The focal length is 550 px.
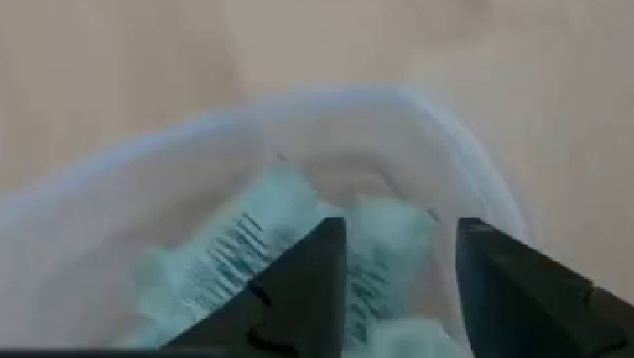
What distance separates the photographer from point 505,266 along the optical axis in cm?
8.1

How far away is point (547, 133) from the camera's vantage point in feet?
0.485

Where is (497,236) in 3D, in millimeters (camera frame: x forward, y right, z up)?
(95, 32, -10)

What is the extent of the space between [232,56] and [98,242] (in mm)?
66

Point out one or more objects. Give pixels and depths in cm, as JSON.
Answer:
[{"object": "bin", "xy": [61, 227], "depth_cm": 16.3}]

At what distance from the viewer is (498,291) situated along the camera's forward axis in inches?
3.25

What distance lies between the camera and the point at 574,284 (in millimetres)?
75

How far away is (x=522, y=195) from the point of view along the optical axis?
0.149 m

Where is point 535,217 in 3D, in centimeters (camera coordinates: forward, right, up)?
(14.9, 6.1, -1.1)

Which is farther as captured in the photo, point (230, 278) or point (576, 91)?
point (576, 91)

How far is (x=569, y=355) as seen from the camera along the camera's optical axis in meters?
0.062

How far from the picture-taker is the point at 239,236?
0.420ft

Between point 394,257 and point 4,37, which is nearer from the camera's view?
point 394,257

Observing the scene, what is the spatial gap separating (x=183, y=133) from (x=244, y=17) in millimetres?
38

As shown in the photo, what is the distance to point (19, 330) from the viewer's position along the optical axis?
16.5 centimetres

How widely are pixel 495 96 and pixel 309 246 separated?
0.084 metres

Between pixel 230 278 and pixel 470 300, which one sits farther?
pixel 230 278

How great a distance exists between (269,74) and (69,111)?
0.060 m
